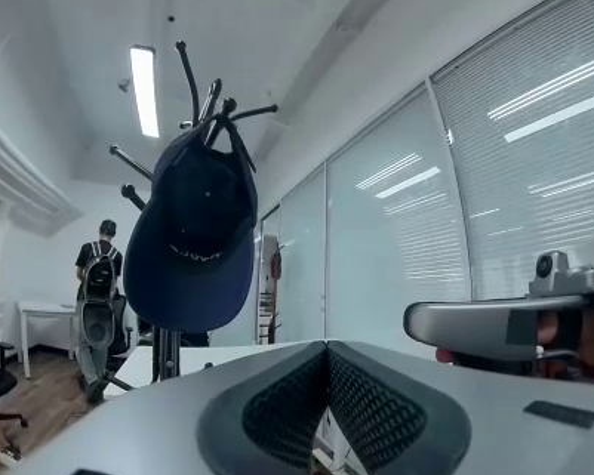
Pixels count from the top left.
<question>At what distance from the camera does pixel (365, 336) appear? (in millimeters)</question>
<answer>I'd estimate 1346 mm.</answer>
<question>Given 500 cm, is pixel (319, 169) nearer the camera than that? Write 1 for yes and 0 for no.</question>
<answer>1</answer>
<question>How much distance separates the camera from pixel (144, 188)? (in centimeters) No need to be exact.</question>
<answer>Its depth is about 314 cm.</answer>
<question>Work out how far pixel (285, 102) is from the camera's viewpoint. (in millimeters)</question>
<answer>It's 2565 mm away.</answer>
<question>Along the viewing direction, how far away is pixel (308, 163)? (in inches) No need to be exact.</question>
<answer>Approximately 89 in.</answer>
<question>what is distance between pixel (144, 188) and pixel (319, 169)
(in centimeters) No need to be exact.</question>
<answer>I'd say 278 cm.</answer>
